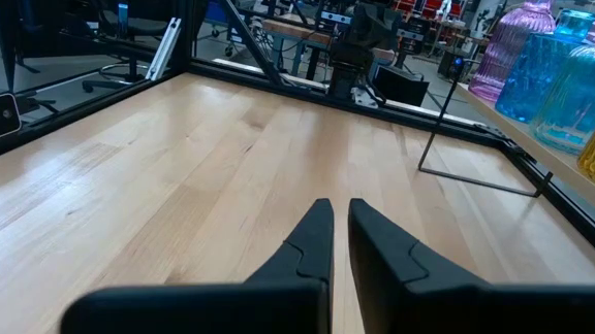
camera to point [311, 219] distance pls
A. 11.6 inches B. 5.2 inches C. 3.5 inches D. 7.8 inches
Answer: C.
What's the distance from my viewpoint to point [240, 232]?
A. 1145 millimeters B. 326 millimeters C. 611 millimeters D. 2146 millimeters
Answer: B.
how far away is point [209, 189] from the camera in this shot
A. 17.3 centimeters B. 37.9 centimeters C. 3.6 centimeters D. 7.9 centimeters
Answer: B.
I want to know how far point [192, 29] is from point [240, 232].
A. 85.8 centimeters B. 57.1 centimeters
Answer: B.
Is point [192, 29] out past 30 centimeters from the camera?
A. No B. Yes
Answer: B.
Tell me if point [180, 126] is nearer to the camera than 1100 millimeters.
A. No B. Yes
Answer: B.
